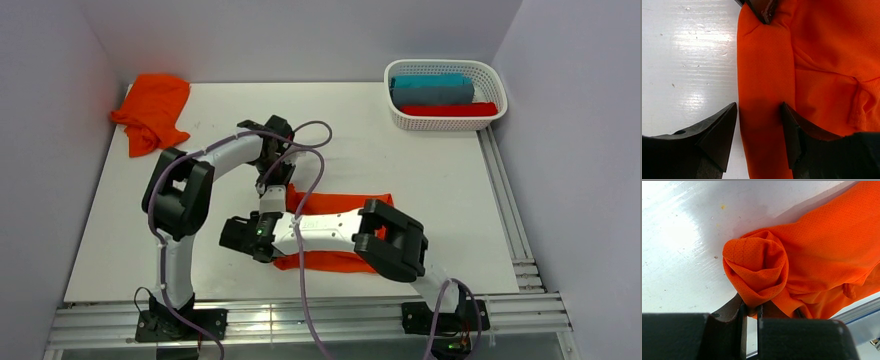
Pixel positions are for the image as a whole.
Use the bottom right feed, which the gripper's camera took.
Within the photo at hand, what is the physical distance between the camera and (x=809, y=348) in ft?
0.10

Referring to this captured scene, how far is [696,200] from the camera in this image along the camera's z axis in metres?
0.09

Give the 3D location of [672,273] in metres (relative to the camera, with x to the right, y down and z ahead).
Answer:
(-0.077, 0.002, 0.127)

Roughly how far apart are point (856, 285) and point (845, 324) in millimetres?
234

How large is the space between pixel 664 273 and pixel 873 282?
254 millimetres

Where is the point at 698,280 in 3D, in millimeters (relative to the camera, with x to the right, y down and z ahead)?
(-60, 9, 140)

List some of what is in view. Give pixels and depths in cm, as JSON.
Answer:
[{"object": "small roll", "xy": [757, 267], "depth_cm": 10.6}]

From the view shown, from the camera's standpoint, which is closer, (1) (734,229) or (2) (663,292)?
(1) (734,229)

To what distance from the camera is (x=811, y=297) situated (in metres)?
0.18

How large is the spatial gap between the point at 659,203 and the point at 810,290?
0.499ft

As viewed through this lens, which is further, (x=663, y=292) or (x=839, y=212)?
(x=663, y=292)

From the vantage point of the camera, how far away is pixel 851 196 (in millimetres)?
109

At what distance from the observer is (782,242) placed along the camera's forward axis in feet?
0.40

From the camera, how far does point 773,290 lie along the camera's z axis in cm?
10.9

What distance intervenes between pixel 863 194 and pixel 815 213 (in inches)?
1.49

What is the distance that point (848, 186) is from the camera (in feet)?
0.36

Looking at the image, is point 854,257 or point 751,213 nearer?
point 751,213

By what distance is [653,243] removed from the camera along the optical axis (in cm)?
10.3
